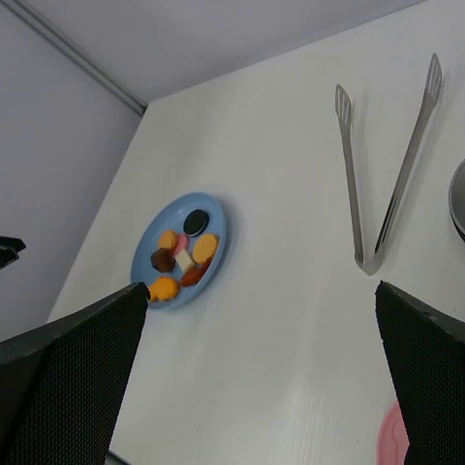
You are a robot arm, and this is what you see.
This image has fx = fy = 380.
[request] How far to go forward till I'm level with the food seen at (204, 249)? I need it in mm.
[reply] 262mm or so.
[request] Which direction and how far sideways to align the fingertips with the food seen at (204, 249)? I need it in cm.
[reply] Close to 8.8cm left.
